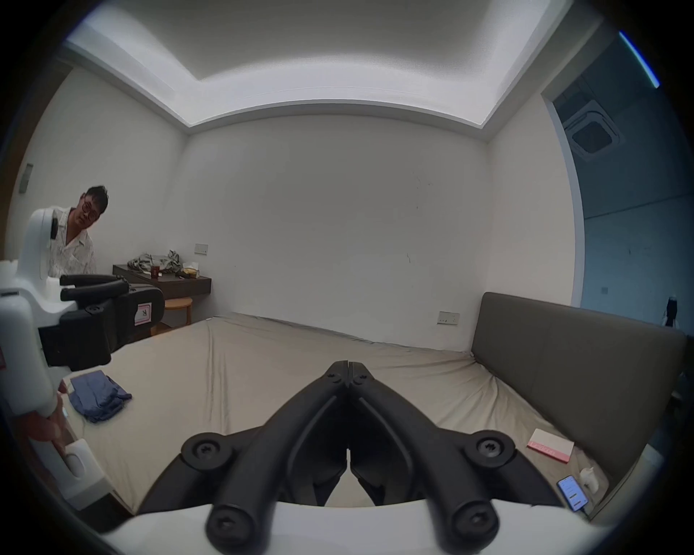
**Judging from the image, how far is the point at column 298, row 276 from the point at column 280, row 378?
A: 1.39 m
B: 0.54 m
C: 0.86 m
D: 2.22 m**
C

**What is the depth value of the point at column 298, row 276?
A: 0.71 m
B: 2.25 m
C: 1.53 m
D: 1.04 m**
C

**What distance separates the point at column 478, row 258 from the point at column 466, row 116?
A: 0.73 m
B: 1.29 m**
B

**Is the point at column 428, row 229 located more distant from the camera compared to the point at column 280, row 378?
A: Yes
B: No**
A

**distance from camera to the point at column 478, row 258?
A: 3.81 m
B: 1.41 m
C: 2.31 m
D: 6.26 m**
B

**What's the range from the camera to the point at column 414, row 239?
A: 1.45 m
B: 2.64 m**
A

